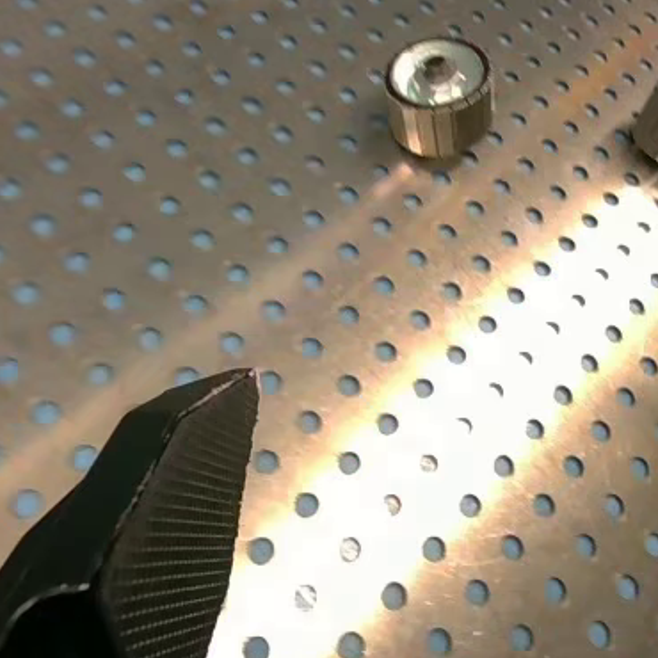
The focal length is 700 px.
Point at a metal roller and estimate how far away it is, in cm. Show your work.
Pixel: (438, 80)
Edge pixels: (439, 38), (439, 157)
Apparent size = 157 - 38 = 119 px
True size ≈ 4.8 cm
Distance = focal length * true size / apparent size = 700 * 4.8 / 119 = 28.2 cm
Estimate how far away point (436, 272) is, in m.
0.27
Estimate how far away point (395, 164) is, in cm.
29.2
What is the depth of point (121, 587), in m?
0.06
